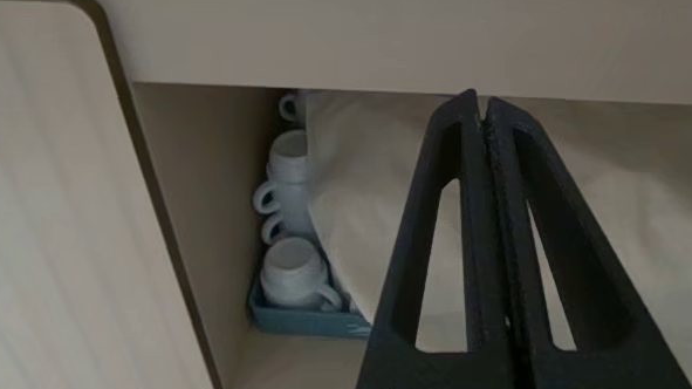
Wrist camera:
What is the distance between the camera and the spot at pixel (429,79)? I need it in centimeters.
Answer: roughly 51.4 cm
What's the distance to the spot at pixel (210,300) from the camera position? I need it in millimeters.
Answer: roughly 761 mm
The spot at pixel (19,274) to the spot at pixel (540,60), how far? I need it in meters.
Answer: roughly 0.500 m
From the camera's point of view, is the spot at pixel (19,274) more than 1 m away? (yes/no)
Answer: no
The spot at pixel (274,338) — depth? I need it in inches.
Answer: roughly 34.1 in
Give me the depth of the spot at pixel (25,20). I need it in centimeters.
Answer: roughly 52.4 cm
